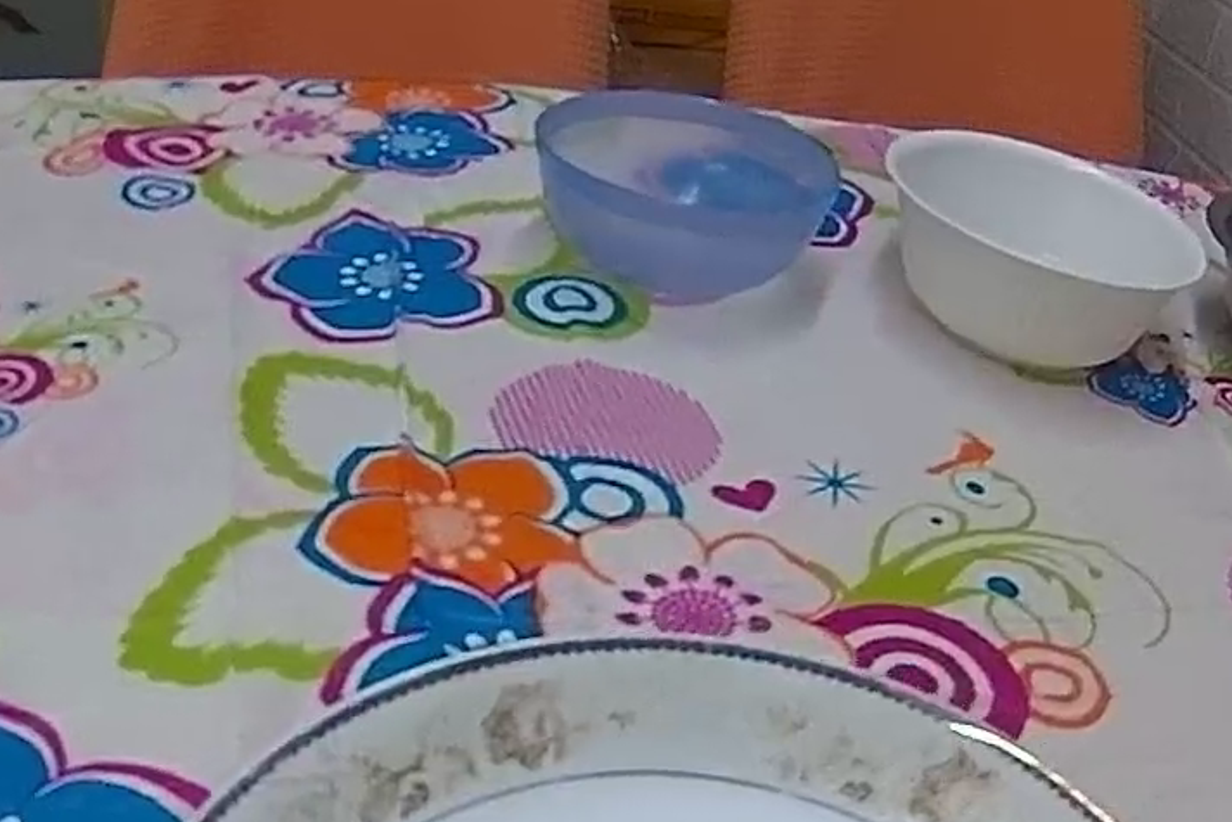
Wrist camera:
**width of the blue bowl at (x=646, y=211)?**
~89 mm.

